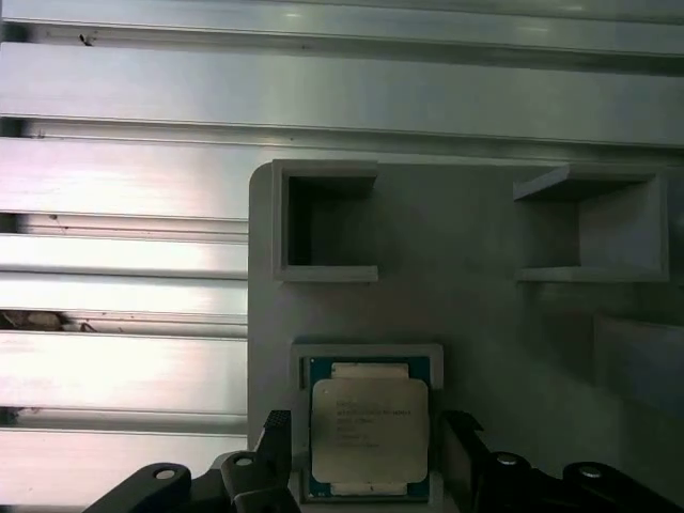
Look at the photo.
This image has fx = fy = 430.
| the holder at (492,331) depth (from camera) (inches) | 6.7 |
| the cpu at (369,424) depth from viewpoint (inches) | 6.1 |
| sensor-to-spot at (432,167) distance (inches) | 6.7 |
